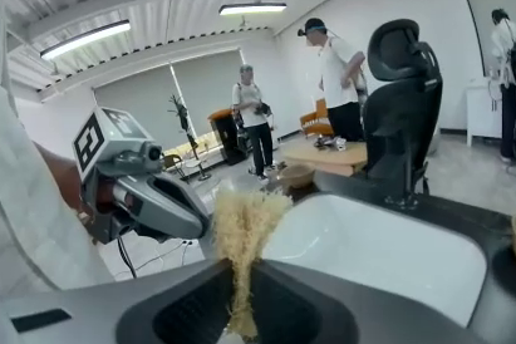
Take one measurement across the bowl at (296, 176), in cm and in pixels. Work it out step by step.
Real span ≈ 11.4 cm
Opposite edges: (279, 176), (313, 176)
Span in pixels = 313 - 279 = 34 px
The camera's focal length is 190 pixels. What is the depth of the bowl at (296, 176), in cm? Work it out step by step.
Depth = focal length * real span / span in pixels = 190 * 11.4 / 34 = 63.7 cm
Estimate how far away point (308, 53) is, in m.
3.77
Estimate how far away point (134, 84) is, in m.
3.33
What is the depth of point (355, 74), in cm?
153.8
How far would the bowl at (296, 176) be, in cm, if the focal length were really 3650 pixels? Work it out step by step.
Depth = focal length * real span / span in pixels = 3650 * 11.4 / 34 = 1223.8 cm
